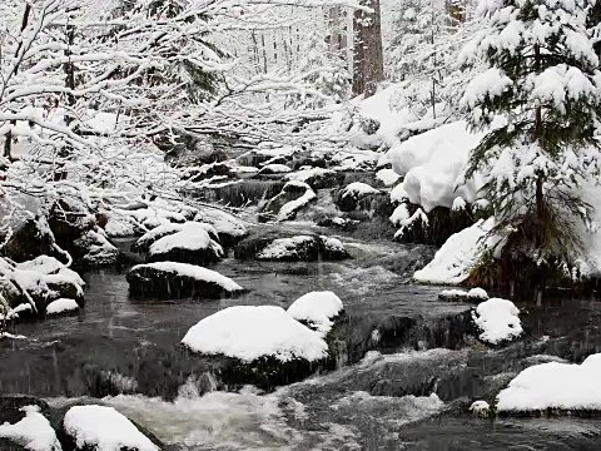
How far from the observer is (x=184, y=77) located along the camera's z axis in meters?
14.9

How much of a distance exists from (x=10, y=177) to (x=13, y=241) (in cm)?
275

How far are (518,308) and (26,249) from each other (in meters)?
6.59

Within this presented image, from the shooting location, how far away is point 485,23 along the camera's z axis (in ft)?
34.3

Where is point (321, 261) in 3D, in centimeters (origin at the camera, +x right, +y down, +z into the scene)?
(34, 59, 1227)

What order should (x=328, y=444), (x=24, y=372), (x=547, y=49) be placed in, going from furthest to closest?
(x=547, y=49)
(x=24, y=372)
(x=328, y=444)

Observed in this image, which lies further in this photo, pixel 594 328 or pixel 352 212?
pixel 352 212

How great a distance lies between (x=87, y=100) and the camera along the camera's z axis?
5937 mm

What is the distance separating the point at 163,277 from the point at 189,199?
333 centimetres

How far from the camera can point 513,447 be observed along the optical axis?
552cm

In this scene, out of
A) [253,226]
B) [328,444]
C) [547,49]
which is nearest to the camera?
[328,444]

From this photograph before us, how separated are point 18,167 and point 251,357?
124 inches

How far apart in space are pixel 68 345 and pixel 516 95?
596 cm

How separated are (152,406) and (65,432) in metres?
1.23

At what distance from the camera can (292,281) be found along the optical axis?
10.9 meters

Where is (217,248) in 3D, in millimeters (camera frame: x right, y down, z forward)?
(-1414, 393, 12564)

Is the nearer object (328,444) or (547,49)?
(328,444)

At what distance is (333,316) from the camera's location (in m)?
8.48

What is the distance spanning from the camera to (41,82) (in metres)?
4.63

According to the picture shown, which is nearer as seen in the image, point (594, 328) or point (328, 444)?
point (328, 444)

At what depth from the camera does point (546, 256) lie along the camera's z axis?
9.21 meters

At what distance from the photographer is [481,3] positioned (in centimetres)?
945

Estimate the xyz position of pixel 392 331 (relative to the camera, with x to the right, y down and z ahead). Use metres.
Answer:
(1.02, 1.17, 8.23)
